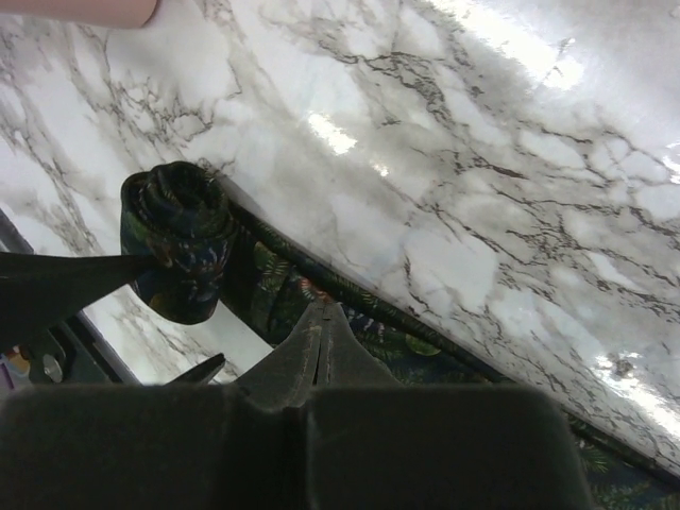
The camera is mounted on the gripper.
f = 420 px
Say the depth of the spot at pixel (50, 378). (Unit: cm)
around 40.2 cm
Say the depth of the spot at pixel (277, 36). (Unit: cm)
around 19.1 cm
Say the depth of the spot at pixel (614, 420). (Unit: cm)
around 16.3 cm
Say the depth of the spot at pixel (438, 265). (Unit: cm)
around 18.2 cm
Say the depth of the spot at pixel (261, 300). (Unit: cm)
around 21.6 cm
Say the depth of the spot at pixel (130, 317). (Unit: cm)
around 31.7 cm
